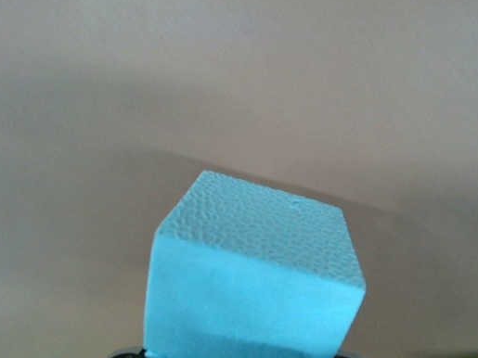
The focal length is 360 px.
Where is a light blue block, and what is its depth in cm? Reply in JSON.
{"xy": [256, 287], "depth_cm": 9.6}
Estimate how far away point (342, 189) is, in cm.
20.4
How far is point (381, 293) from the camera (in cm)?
22.1
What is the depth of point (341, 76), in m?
0.185
